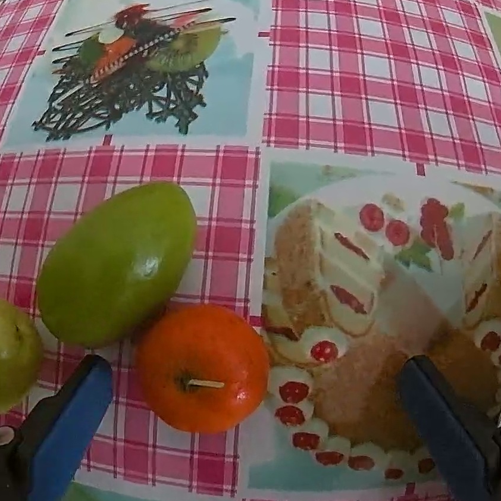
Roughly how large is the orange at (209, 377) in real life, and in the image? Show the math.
Actual size: about 3.5 cm
Endpoints: (158, 320), (246, 418)
Apparent size = sqrt((246 - 158)^2 + (418 - 320)^2) = 132 px
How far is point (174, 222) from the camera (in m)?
0.10
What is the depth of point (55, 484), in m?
0.07
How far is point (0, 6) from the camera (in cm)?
16.0
